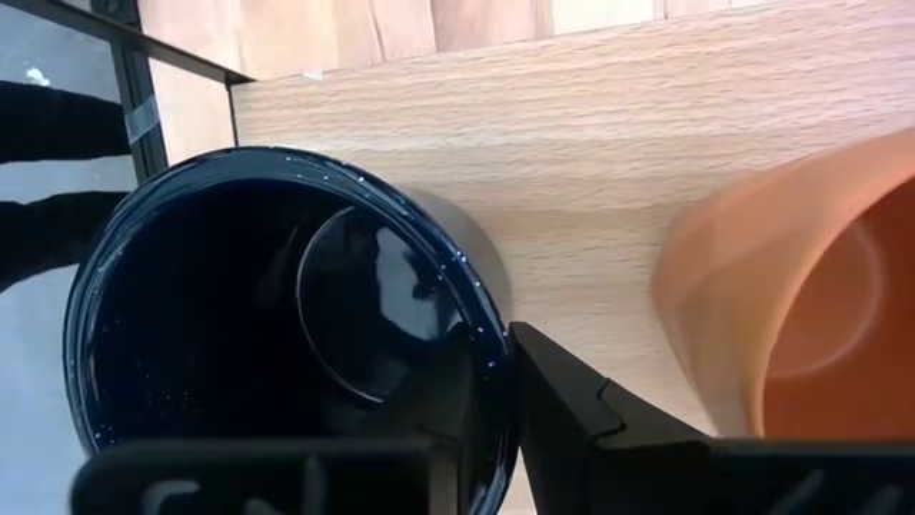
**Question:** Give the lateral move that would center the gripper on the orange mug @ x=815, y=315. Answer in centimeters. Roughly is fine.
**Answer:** Right by 10 cm

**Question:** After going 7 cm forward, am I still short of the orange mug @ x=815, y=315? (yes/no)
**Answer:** No

